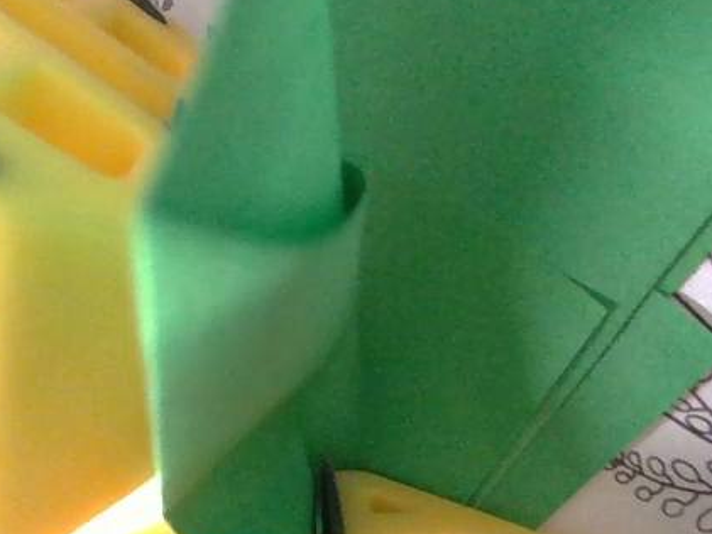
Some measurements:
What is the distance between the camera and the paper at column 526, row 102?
7.1 cm

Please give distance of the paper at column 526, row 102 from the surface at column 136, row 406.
5.0 cm

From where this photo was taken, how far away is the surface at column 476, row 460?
8.1 cm

